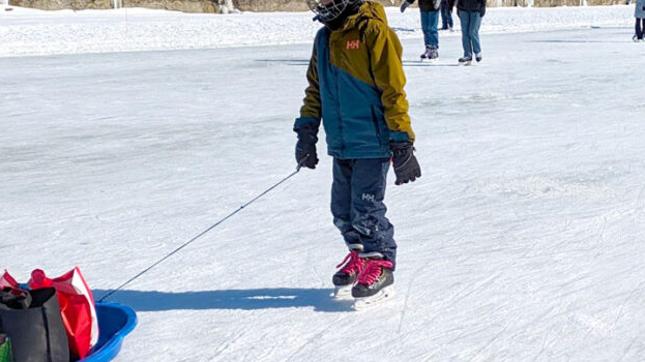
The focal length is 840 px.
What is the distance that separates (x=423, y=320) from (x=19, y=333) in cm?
134

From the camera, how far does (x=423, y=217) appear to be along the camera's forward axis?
425 centimetres

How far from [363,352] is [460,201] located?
197 centimetres

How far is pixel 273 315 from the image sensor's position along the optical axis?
305cm

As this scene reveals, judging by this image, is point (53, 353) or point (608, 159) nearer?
point (53, 353)

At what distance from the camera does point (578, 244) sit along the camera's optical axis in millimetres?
3766

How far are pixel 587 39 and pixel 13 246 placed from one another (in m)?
13.7

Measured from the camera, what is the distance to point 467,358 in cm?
265

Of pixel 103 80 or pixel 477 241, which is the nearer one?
pixel 477 241

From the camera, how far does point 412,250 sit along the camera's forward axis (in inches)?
147

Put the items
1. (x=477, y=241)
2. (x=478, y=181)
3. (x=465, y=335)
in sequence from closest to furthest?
(x=465, y=335)
(x=477, y=241)
(x=478, y=181)

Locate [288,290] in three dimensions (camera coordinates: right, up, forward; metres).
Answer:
(-0.13, -0.43, 3.30)

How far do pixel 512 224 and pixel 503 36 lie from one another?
13.3m

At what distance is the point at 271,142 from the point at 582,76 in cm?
512

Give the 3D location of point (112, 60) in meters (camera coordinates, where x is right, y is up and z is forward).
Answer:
(-2.78, 1.60, 11.38)

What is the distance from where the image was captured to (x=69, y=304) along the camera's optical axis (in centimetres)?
256

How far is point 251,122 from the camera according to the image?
22.7 feet

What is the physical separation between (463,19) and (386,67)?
845 centimetres

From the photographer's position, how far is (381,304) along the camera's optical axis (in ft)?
10.2

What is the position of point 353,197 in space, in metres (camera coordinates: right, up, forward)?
(0.11, -0.06, 3.03)

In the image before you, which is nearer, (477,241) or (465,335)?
(465,335)

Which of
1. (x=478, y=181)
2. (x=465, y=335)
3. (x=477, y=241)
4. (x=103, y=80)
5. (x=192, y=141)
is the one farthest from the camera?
(x=103, y=80)

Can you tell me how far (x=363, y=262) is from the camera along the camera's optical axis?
311 cm
